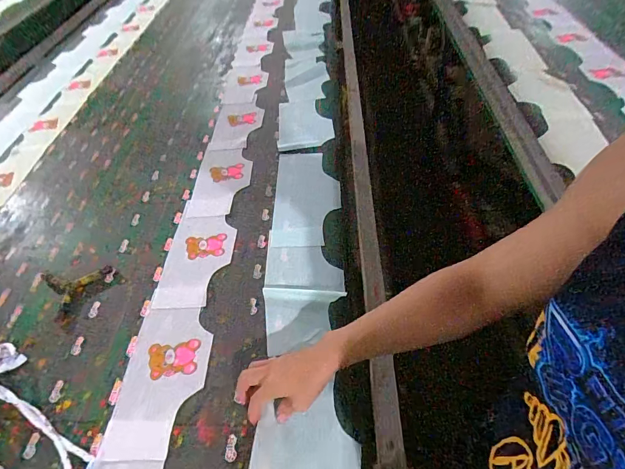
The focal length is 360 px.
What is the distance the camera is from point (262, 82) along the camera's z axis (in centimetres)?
115.8

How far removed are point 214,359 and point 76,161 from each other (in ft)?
2.370

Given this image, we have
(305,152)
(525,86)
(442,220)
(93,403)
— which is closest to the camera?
(93,403)

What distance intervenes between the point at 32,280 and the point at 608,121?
4.603 feet

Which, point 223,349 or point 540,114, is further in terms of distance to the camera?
point 540,114

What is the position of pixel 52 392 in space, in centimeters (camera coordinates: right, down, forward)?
(-41.7, 25.4, 57.1)

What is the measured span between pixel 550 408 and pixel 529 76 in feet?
3.284

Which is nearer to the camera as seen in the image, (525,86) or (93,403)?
(93,403)

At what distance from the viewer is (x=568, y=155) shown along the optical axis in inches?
40.16

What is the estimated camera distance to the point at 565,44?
115.6cm

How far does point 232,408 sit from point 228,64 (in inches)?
43.02

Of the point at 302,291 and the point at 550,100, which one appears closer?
the point at 302,291

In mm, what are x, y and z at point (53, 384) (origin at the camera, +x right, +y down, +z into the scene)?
(-421, 245, 580)

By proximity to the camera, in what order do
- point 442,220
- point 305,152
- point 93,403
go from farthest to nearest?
1. point 442,220
2. point 305,152
3. point 93,403

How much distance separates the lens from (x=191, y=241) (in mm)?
760

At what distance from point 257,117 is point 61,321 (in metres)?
0.688

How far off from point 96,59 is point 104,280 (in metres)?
1.018

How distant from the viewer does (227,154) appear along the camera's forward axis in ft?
3.077

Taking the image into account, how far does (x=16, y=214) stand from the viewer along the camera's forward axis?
83.3 cm

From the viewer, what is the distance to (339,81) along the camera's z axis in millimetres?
1085

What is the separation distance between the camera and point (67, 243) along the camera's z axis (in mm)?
769

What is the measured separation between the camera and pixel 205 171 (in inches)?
35.75

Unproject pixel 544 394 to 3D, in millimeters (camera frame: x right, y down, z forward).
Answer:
(227, 156, 348)
